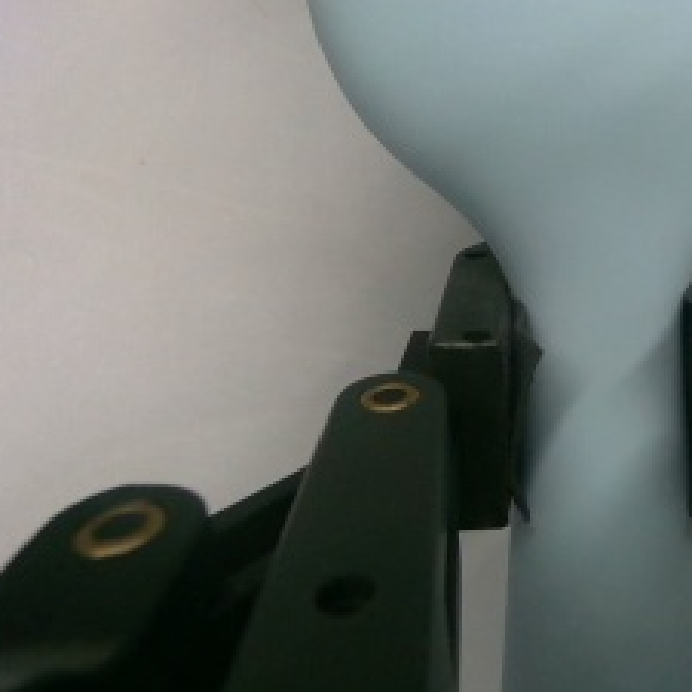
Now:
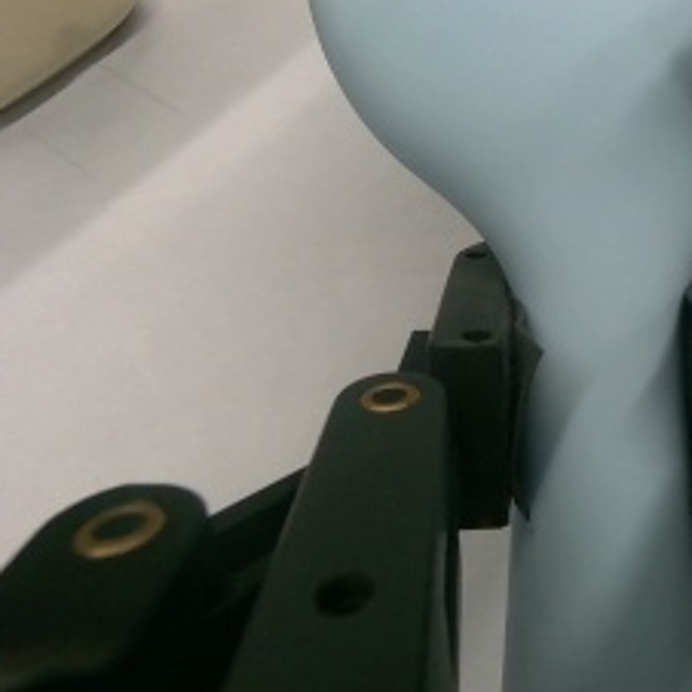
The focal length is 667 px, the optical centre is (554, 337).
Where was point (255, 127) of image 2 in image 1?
out of view
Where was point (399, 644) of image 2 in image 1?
on the gripper
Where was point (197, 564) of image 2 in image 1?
on the gripper
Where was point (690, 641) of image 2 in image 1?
on the gripper
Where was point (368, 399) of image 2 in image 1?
on the gripper
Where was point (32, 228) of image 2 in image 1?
out of view
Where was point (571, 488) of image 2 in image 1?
moved
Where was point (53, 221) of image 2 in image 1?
out of view
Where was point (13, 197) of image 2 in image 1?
out of view
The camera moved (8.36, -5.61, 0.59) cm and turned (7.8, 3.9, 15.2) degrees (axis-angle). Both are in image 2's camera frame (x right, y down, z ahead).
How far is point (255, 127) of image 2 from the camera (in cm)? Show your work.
In image 1: out of view, so can't triangulate
Estimated depth: about 19.9 cm
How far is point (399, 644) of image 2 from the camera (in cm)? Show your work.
In image 1: it moves with the camera, so can't triangulate
Estimated depth: about 4.7 cm
